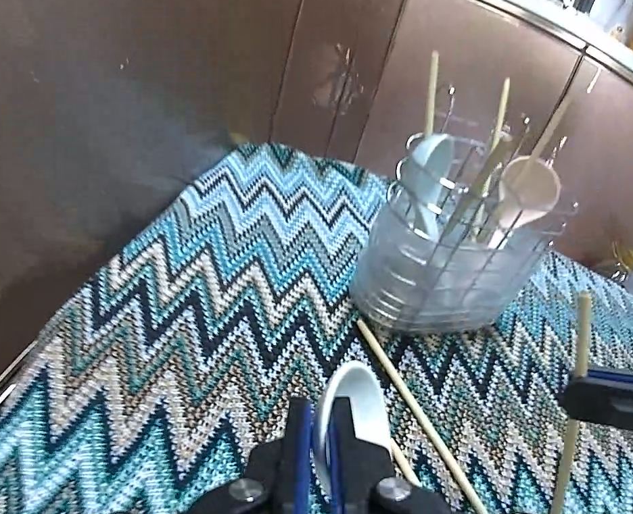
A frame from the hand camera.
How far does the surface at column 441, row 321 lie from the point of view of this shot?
304 mm or so.
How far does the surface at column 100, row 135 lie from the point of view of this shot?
254 mm or so.
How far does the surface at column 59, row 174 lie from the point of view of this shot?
232 mm or so.
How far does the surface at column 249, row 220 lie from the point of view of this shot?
374 mm or so.
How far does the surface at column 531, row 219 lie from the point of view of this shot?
299 mm or so.
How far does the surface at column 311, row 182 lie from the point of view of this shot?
444 mm or so.
